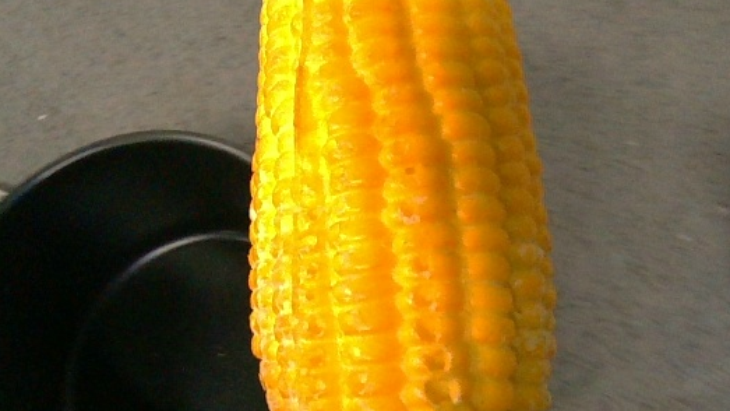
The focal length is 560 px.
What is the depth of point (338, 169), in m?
0.073
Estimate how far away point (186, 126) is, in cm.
32.5
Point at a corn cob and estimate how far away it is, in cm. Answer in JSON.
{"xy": [398, 266], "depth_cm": 7.0}
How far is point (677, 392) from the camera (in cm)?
23.8
